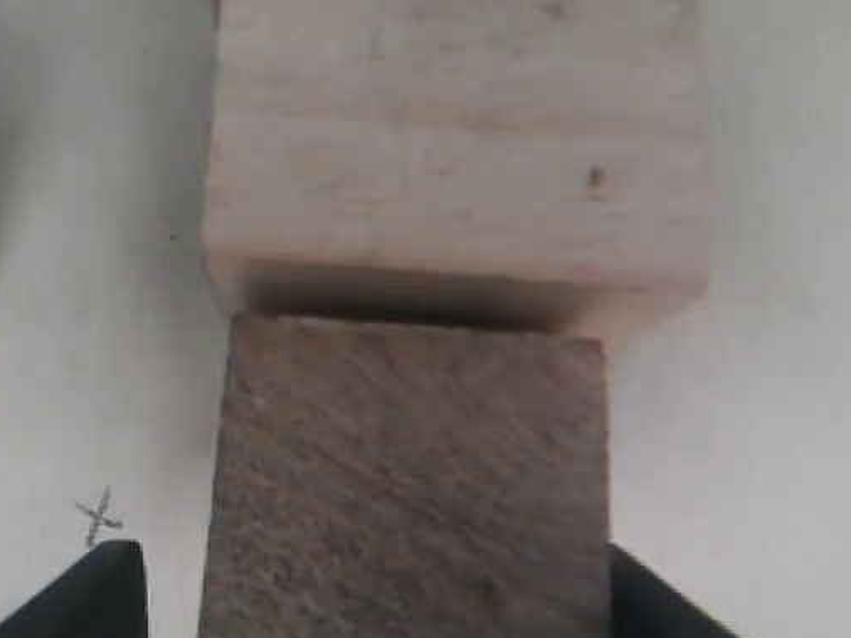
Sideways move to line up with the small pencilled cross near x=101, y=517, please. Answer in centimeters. Left 4.5 centimeters
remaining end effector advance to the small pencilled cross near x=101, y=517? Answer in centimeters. 3.0 centimeters
